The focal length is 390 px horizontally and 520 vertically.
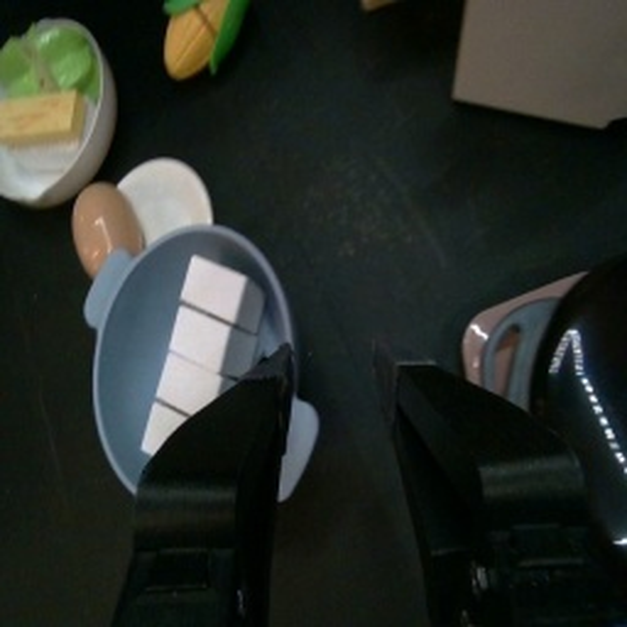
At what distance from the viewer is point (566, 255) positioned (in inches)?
9.37

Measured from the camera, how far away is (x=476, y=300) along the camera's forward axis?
24.7 centimetres

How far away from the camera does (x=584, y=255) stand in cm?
23.6
